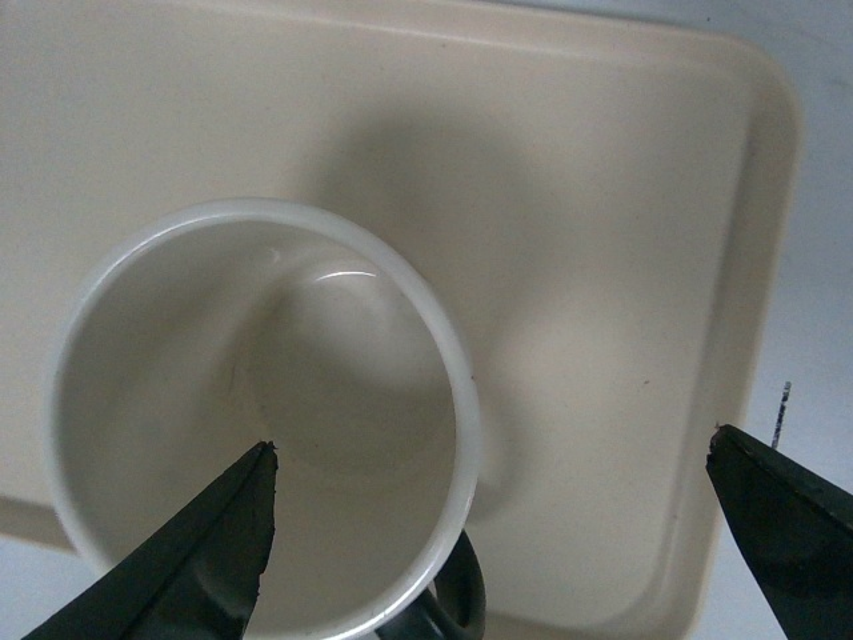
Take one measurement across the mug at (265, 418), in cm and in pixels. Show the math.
Physical span ≈ 9.5 cm
Edges: (47, 421), (478, 417)
Span in pixels = √((478 − 47)² + (421 − 417)²) = 431 px
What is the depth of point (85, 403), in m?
0.12
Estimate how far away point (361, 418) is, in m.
0.19
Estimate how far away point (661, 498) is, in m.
0.19
